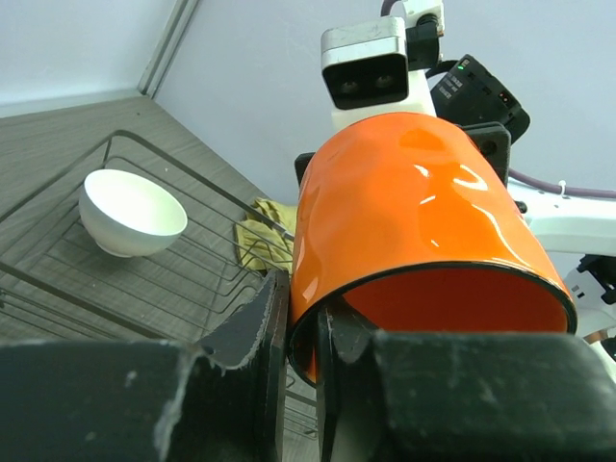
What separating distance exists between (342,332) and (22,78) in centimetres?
66.8

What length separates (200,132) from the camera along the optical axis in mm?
830

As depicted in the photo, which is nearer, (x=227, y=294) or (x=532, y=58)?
(x=227, y=294)

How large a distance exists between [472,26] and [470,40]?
21 mm

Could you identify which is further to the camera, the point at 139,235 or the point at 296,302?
the point at 139,235

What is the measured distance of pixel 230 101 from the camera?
0.783m

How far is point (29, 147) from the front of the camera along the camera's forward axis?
0.503m

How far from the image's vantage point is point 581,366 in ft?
0.109

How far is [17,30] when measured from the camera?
0.487m

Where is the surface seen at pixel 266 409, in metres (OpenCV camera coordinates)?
(-0.008, 0.031, 0.066)

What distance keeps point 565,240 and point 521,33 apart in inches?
17.05

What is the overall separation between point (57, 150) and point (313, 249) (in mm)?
558

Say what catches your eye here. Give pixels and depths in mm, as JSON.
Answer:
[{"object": "white bowl", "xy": [130, 212], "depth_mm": 412}]

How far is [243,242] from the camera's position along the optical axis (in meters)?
0.621

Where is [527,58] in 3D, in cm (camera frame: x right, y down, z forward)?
(36.2, -28.9, 61.8)

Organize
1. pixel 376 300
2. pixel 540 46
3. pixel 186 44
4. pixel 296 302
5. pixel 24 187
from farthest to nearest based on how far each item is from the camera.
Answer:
pixel 186 44, pixel 540 46, pixel 24 187, pixel 376 300, pixel 296 302

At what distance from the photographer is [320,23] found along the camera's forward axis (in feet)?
2.220

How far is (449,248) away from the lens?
0.094 meters
